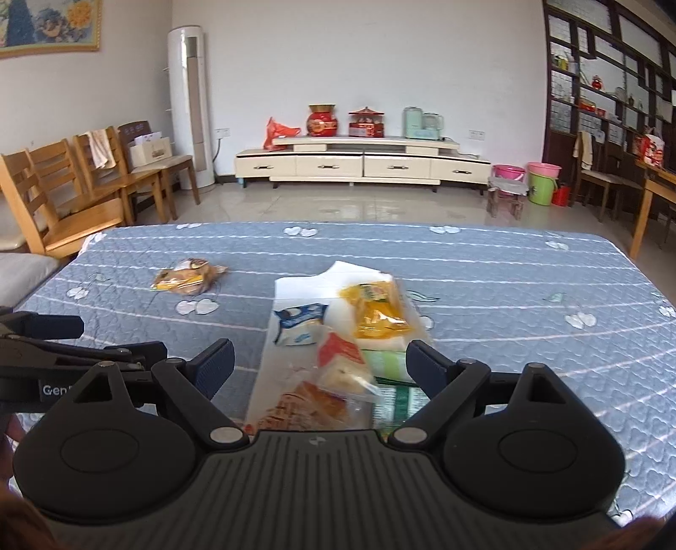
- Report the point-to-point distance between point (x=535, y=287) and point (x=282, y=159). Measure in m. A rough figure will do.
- 2.5 m
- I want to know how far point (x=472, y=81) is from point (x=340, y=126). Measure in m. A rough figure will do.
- 1.3 m
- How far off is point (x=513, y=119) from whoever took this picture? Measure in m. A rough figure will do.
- 2.4 m
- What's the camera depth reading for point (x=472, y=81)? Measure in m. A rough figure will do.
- 2.3 m
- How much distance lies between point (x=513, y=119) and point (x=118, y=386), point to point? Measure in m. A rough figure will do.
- 3.3 m
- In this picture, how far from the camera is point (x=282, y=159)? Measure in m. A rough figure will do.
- 2.6 m
